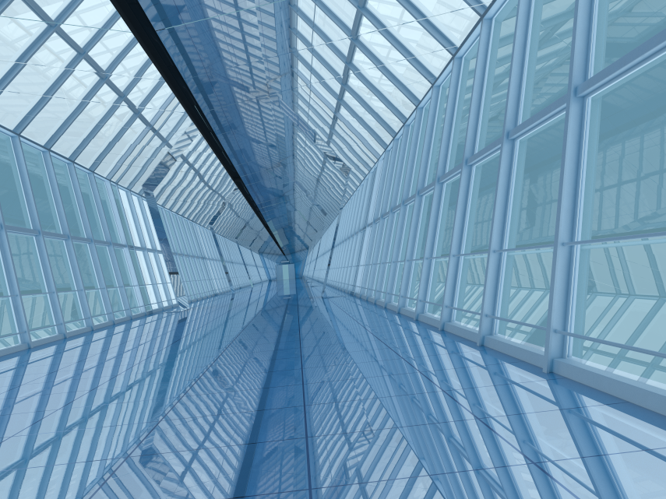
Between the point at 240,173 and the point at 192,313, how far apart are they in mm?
5325

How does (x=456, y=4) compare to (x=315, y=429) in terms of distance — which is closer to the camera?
(x=315, y=429)

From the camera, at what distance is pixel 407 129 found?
58.5 feet

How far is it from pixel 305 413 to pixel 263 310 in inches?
574

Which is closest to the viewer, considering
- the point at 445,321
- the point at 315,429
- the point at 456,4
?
the point at 315,429

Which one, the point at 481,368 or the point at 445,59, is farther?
the point at 445,59

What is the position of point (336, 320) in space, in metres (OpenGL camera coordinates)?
(0.07, -1.23, -13.21)

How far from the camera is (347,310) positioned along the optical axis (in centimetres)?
1571

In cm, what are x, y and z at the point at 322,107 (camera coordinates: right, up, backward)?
(-22, 274, -1304)

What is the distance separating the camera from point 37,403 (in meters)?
6.53

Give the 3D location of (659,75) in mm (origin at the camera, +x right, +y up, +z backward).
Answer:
(18919, 9670, -36988)

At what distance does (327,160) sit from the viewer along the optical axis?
67.2ft

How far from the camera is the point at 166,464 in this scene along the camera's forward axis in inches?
158

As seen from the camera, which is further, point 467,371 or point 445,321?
point 445,321

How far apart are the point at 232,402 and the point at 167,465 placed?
5.57 ft

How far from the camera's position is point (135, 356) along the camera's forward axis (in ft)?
32.4

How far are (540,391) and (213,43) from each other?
5279mm

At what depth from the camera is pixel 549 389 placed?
16.4 ft

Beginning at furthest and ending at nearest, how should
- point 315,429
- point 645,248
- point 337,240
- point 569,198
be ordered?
point 645,248, point 337,240, point 569,198, point 315,429

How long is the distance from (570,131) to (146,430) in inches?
159

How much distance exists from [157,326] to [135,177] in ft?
22.6

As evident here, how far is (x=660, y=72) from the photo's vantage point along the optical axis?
122 ft

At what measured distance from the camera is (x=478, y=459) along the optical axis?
3.54m
